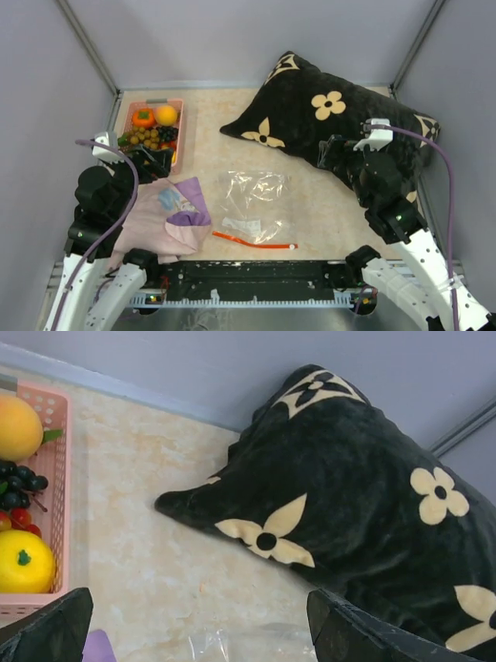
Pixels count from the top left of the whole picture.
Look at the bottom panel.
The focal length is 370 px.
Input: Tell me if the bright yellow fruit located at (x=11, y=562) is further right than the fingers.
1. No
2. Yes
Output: 1. No
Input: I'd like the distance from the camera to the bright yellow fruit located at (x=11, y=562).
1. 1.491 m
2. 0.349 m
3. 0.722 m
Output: 2. 0.349 m
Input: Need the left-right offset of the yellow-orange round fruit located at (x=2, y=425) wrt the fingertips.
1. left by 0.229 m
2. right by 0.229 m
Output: 1. left by 0.229 m
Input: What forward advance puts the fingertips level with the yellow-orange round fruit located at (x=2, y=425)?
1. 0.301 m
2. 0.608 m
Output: 1. 0.301 m
